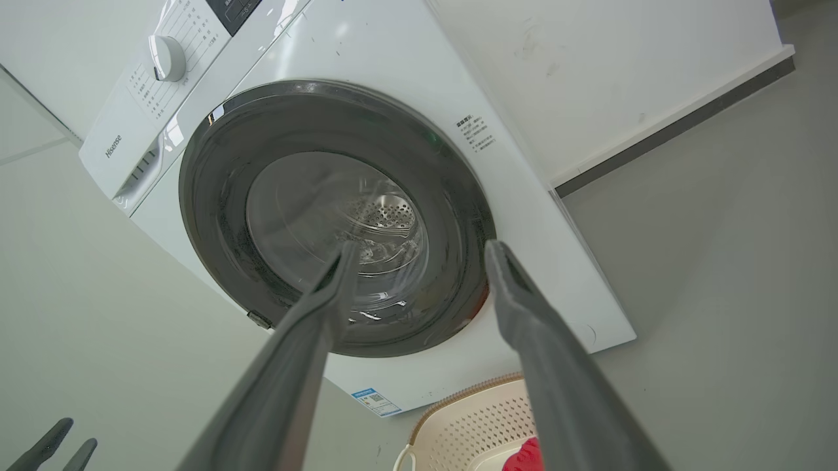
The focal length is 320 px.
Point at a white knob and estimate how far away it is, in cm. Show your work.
Pixel: (164, 59)
Endpoints: (163, 80), (168, 36)
Size in the image = sqrt((168 - 163)^2 + (80 - 36)^2) = 44 px
Real size ≈ 5.5 cm
Distance = focal length * real size / size in the image = 320 * 5.5 / 44 = 40.0 cm
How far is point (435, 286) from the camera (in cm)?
52.4
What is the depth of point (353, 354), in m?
0.63
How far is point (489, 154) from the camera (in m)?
0.42
